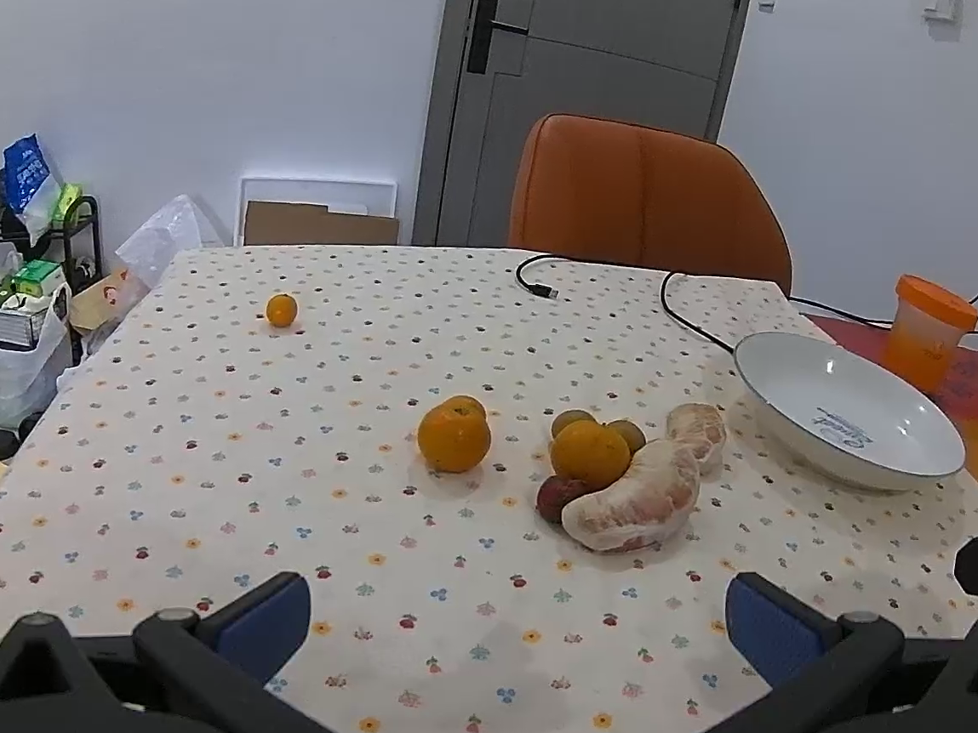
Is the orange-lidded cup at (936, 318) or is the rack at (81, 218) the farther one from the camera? rack
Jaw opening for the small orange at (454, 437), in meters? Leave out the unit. 0.04
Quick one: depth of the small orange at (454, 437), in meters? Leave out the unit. 0.32
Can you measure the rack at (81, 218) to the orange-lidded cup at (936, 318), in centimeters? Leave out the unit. 193
